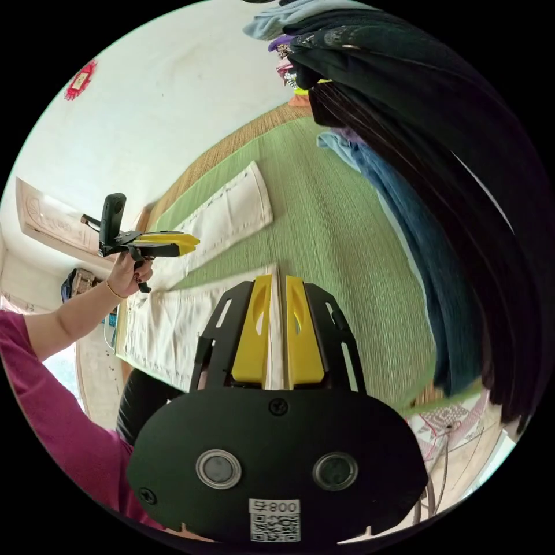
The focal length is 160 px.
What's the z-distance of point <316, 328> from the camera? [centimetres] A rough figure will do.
Roughly 8 cm
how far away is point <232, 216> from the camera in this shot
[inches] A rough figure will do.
Roughly 12 in
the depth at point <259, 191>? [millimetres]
Roughly 277 mm
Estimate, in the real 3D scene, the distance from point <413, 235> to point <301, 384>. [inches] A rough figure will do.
Roughly 5 in
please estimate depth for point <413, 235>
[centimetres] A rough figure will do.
Roughly 10 cm
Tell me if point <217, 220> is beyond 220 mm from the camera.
Yes
